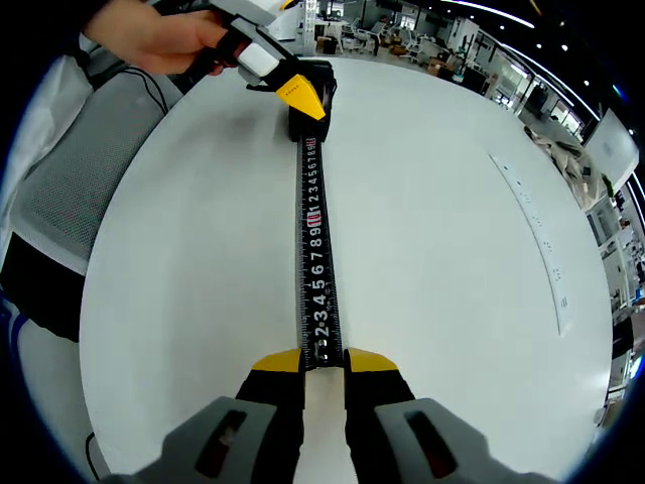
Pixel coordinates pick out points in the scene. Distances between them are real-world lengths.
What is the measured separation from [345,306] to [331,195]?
0.096 metres

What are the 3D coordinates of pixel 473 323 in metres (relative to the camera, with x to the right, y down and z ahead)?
(0.123, 0.062, 0.140)

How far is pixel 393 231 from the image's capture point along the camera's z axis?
0.564ft

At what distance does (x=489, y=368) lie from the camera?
0.122 meters

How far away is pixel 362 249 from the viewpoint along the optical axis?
163mm

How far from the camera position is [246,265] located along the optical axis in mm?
151

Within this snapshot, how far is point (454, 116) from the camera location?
0.304 m

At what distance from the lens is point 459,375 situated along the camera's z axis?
121 mm

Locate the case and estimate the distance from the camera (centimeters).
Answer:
(323, 79), 15.8 centimeters

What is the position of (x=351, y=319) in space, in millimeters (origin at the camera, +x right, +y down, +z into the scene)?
(17, 47, 139)

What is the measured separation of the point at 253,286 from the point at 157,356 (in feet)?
0.339

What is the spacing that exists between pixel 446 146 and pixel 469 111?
0.880ft

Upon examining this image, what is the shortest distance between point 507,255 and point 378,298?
16.7 centimetres

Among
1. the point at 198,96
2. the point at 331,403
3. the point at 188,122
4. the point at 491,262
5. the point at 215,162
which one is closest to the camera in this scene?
the point at 331,403

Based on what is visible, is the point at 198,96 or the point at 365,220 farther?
the point at 198,96

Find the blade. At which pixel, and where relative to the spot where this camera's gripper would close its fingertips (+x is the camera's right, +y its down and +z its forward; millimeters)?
[313, 253], offset (-12, -59, 18)

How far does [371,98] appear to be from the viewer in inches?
11.32

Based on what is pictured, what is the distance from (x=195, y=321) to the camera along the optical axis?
5.08 inches
